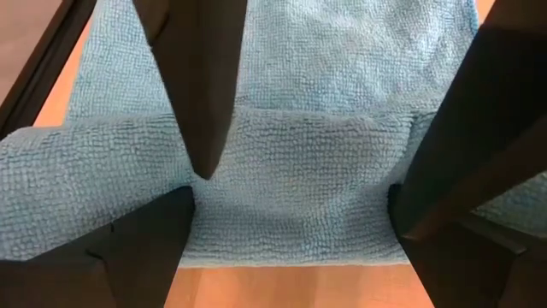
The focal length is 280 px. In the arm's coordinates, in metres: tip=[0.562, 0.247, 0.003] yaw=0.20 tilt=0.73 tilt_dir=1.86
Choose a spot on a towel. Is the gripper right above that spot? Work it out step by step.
Towel: pixel (291, 179)
Where the gripper would land: (300, 202)
Gap right in the image ≈ -0.003 m
Gap up in the image ≈ 0.007 m
Image right, in the arm's axes = (cos(yaw), sin(yaw)) = (cos(0.20), sin(0.20)) = (0.980, 0.199)
Image up, in the arm's axes = (-sin(yaw), cos(yaw)) = (-0.199, 0.980)
Move = gap right × image right + gap up × image up = -0.003 × (0.980, 0.199) + 0.007 × (-0.199, 0.980) = (-0.004, 0.006) m
Goal = tip + move = (0.562, 0.247) + (-0.004, 0.006) = (0.558, 0.253) m
Length of the move = √((-0.004)² + 0.006²) = 0.007 m
Lined up (within 0.02 m)? 0.007 < 0.02, so yes
